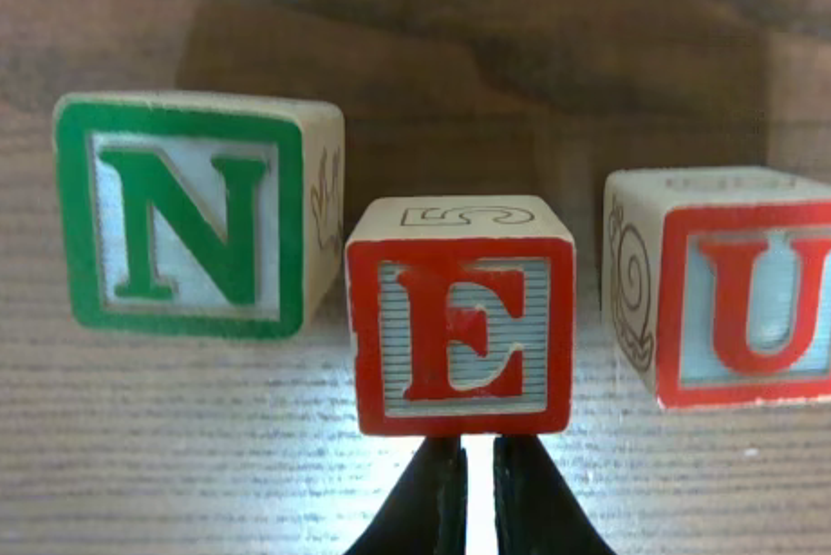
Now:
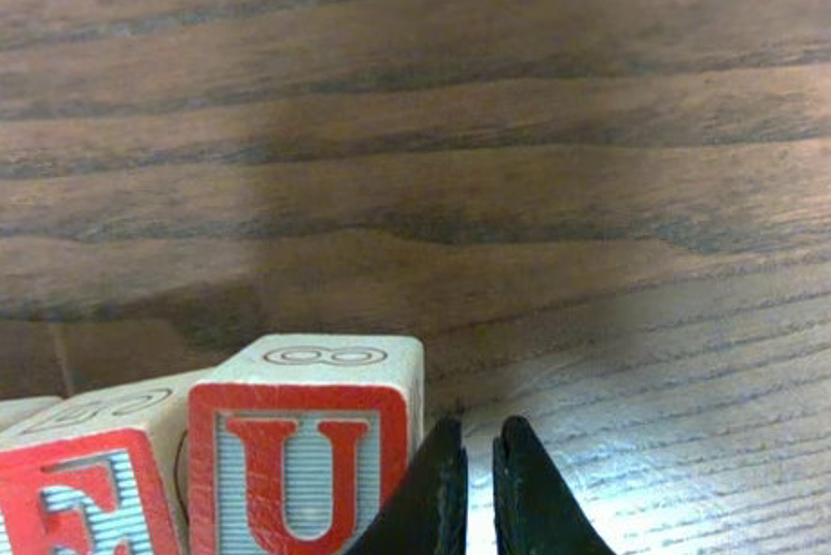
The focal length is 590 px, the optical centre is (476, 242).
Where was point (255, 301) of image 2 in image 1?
[568, 48]
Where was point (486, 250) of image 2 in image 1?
[816, 48]
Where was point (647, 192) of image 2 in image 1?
out of view
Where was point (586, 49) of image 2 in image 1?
out of view
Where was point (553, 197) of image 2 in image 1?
out of view
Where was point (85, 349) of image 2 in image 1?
[373, 62]
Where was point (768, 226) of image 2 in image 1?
out of view
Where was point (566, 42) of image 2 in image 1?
out of view
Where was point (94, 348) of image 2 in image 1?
[383, 62]
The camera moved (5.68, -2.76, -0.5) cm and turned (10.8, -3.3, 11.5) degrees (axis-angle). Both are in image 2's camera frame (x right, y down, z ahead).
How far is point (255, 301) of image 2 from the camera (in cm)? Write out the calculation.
In image 1: (568, 48)
Lens distortion: small
Without the rotation = (568, 48) rotated by (-10.8, 3.3, -11.5) degrees = (570, 147)
Parallax in x = 570 - 255 = 315 px
Pixels from centre = 570 - 476 = 94 px
Depth = (focal length * move right - pixels from centre * move ahead) / parallax = (590 * 5.68 - 94 * (-0.5)) / 315 = (3351.2 - (-47)) / 315 = 3398.2 / 315 = 10.8 cm
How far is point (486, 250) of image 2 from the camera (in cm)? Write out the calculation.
In image 1: (816, 48)
Lens distortion: small
Without the rotation = (816, 48) rotated by (-10.8, 3.3, -11.5) degrees = (809, 96)
Parallax in x = 809 - 486 = 323 px
Pixels from centre = 809 - 476 = 333 px
Depth = (focal length * move right - pixels from centre * move ahead) / parallax = (590 * 5.68 - 333 * (-0.5)) / 323 = (3351.2 - (-166.5)) / 323 = 3517.7 / 323 = 10.9 cm
